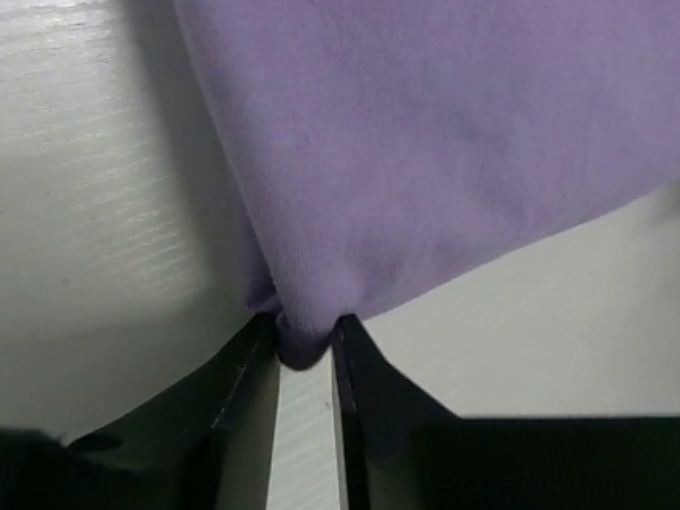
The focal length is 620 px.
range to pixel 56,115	105 millimetres
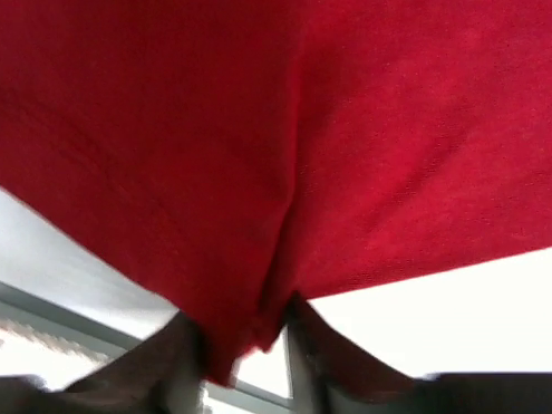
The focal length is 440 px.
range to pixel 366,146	110 millimetres
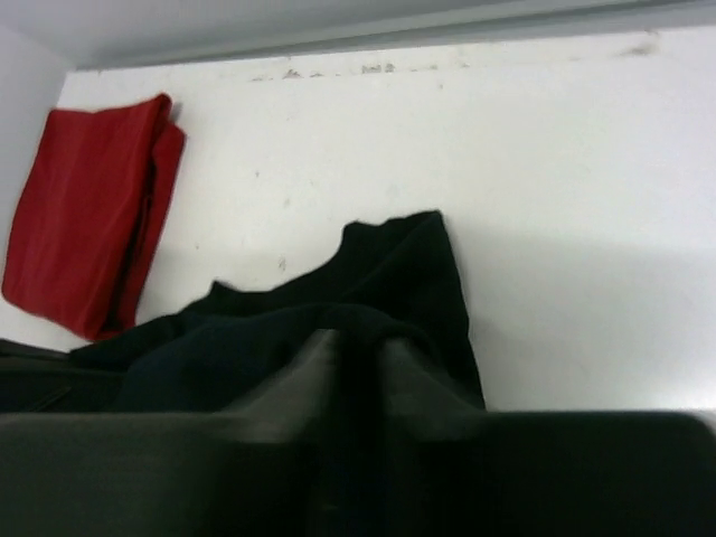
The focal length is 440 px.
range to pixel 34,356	228 millimetres
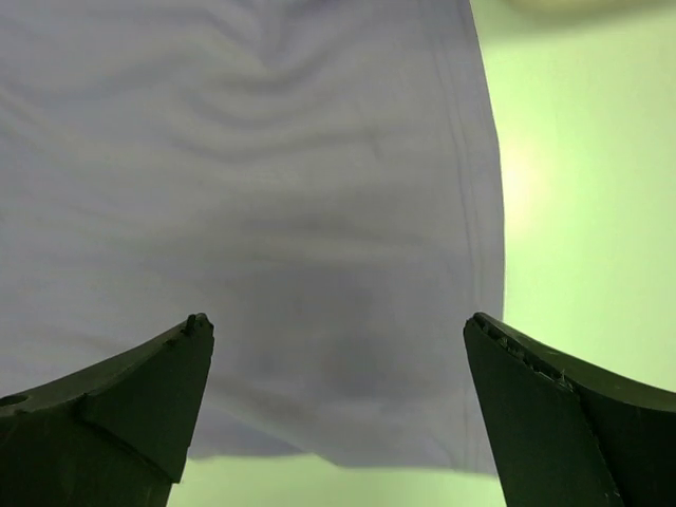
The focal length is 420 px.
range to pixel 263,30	250 millimetres
